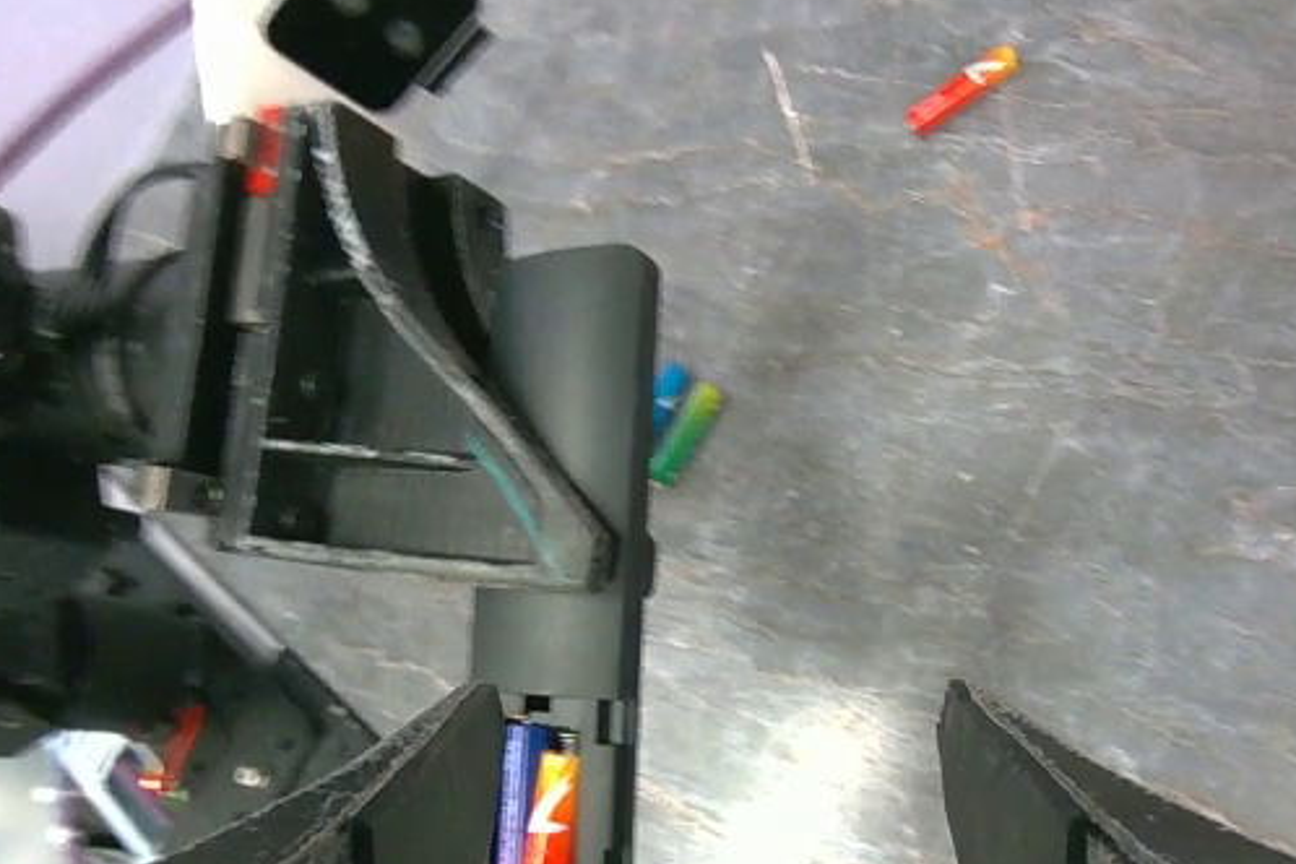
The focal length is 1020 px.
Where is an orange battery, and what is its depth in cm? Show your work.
Position in the image: (1000, 63)
Edge pixels: (912, 124), (1017, 51)
Apparent size = √((1017 − 912)² + (124 − 51)²) = 128 px
True size ≈ 4.4 cm
Depth = focal length × true size ÷ apparent size = 1020 × 4.4 ÷ 128 = 35.1 cm
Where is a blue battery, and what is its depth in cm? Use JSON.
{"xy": [524, 737], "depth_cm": 20.8}
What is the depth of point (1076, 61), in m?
0.365
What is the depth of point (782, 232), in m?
0.402
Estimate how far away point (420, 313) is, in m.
0.215
